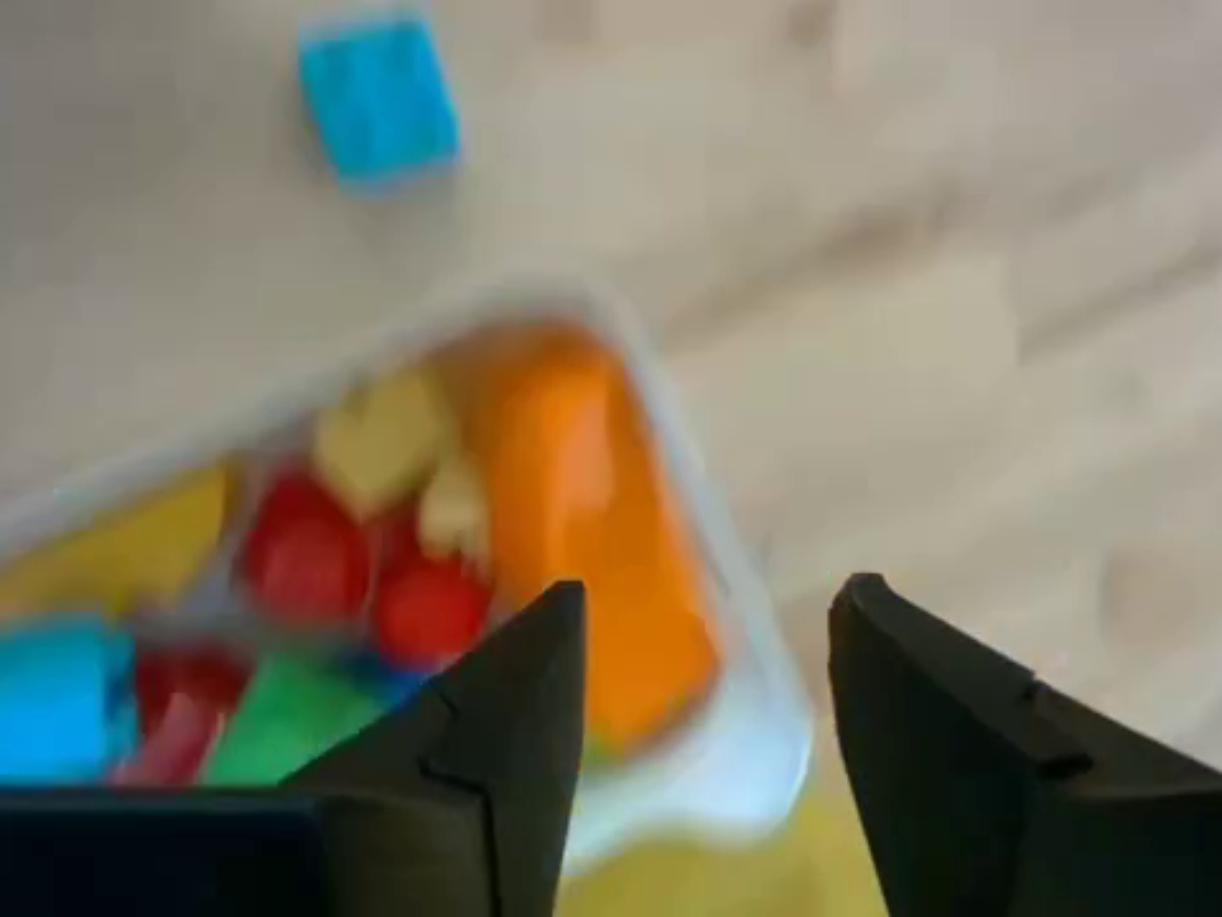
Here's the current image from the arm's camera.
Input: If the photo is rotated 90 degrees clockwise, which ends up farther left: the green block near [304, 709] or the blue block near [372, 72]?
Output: The green block
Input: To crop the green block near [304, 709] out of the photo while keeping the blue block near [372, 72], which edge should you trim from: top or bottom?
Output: Bottom
